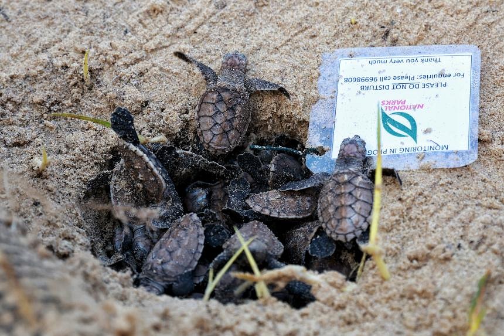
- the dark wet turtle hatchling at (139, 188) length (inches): 4
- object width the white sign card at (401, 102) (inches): 4
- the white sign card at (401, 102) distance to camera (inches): 15
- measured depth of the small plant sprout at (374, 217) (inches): 12
